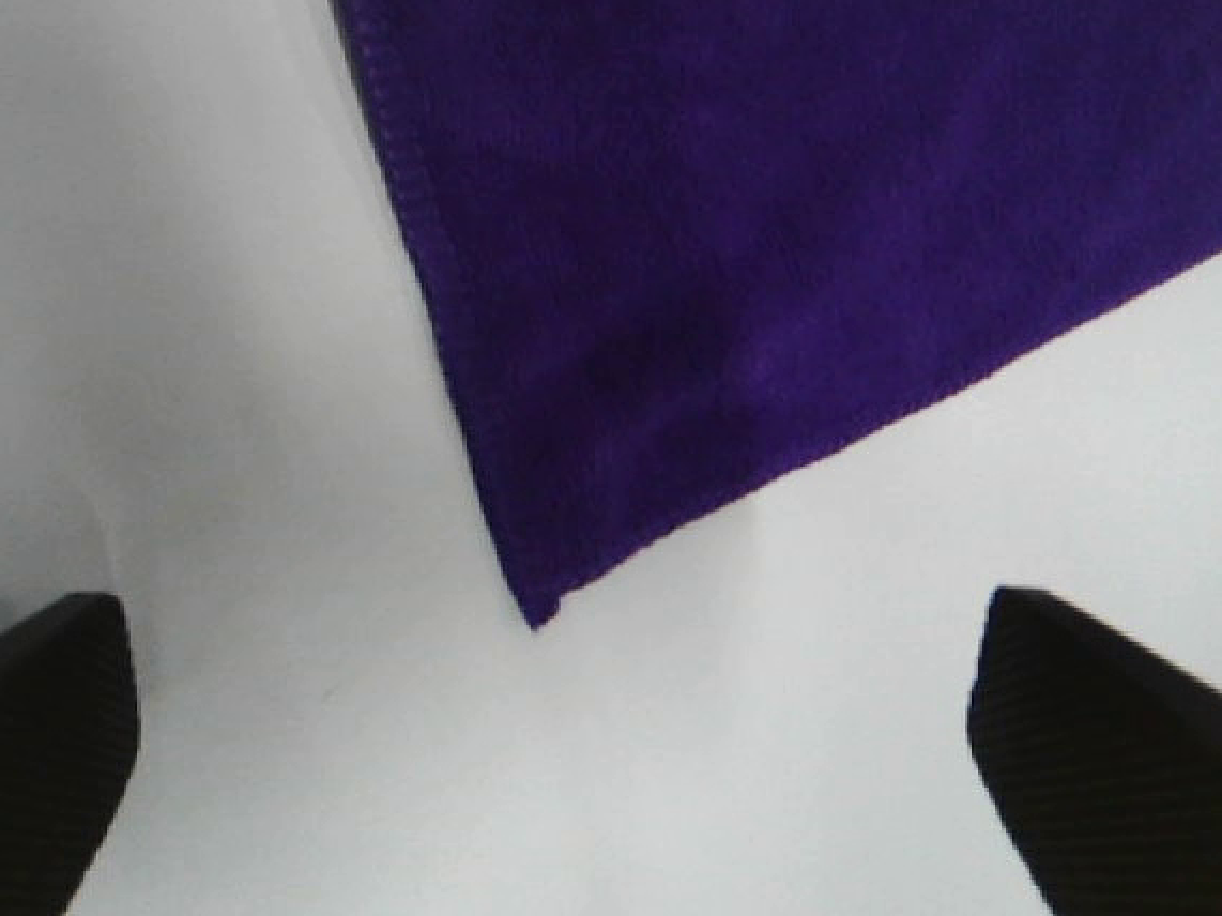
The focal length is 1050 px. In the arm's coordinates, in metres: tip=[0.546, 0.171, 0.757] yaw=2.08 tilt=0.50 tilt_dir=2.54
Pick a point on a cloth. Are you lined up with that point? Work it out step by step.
Cloth: pixel (743, 189)
Going straight down, the gripper lands at: (448, 580)
Error right in the picture ≈ 0.050 m
Error up in the picture ≈ 0.057 m
Picture right, in the arm's axes = (cos(yaw), sin(yaw)) = (cos(2.08), sin(2.08)) = (-0.487, 0.873)
Picture up, in the arm's axes = (-sin(yaw), cos(yaw)) = (-0.873, -0.487)
Move = error right × picture right + error up × picture up = 0.050 × (-0.487, 0.873) + 0.057 × (-0.873, -0.487) = (-0.074, 0.016) m
Goal = tip + move = (0.546, 0.171) + (-0.074, 0.016) = (0.472, 0.187) m
Distance to move = √((-0.074)² + 0.016²) = 0.076 m
Lined up (within 0.02 m)? 0.076 ≥ 0.02, so no
